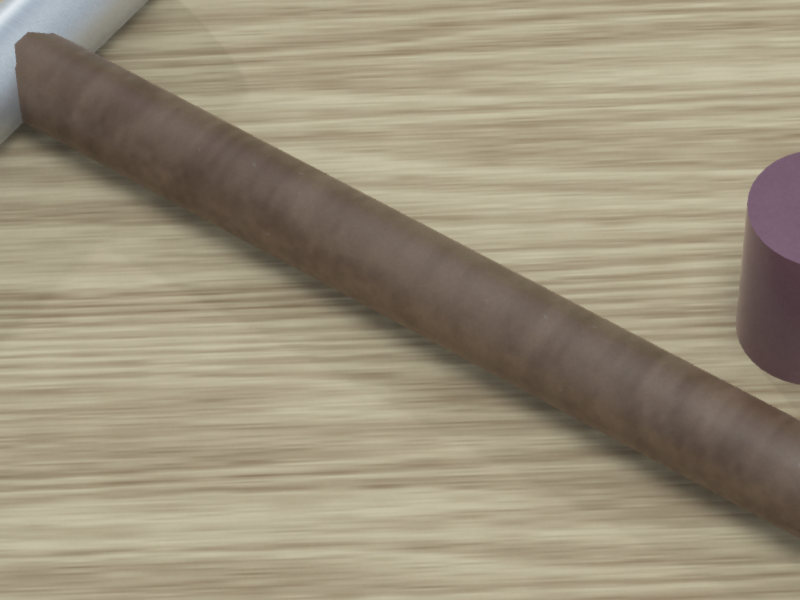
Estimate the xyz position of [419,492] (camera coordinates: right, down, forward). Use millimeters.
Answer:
(5, 46, 768)

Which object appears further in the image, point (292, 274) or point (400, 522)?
point (292, 274)

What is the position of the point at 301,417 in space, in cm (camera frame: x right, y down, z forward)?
(-2.4, 2.9, 78.3)

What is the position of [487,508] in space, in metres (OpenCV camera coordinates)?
(0.021, 0.050, 0.765)

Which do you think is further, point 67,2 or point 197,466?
point 67,2

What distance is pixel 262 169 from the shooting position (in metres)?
0.80

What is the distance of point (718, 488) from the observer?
29.61 inches

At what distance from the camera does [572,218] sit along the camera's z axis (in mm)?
821

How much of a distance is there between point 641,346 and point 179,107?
0.14 metres

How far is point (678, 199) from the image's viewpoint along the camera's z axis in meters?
0.82

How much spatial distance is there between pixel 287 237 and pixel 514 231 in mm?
62

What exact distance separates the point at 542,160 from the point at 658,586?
13.6 cm

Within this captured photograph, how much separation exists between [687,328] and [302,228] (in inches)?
3.91

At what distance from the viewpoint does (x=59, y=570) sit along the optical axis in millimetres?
756

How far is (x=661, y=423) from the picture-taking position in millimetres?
753

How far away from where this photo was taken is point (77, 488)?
0.77 metres

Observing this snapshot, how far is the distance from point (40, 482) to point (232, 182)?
91 millimetres

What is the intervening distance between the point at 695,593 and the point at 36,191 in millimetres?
208

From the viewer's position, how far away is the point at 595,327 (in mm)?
766

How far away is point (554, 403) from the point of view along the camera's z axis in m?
0.77
